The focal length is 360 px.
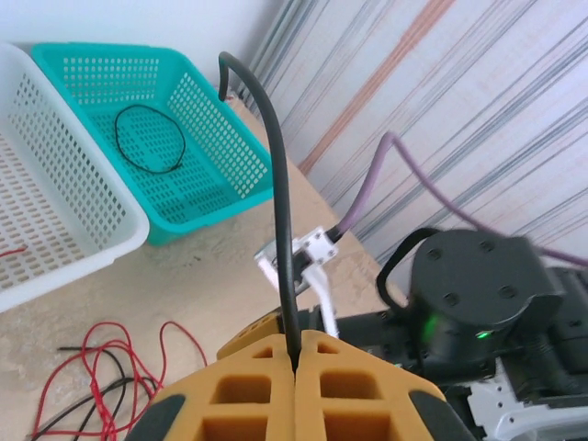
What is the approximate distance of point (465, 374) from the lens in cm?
22.6

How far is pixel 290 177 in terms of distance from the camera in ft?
2.649

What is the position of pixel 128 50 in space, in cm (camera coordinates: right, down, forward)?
(-27.1, -28.0, 59.4)

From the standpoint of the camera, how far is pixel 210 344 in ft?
1.596

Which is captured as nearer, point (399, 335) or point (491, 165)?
point (399, 335)

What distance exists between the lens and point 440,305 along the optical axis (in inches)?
6.90

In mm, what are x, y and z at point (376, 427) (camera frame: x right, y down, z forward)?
(14, 35, 59)

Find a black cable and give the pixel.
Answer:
(277, 184)

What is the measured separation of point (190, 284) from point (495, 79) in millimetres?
617

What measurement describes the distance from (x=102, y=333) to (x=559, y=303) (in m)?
0.446

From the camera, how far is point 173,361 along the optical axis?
448 millimetres

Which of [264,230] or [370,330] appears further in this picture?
[264,230]

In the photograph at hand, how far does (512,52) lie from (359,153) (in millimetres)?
335

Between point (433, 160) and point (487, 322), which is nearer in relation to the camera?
point (487, 322)

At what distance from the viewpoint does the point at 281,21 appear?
0.813 metres

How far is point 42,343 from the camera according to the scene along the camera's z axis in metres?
0.387

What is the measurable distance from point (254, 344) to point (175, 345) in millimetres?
425

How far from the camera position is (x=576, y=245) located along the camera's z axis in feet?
2.050
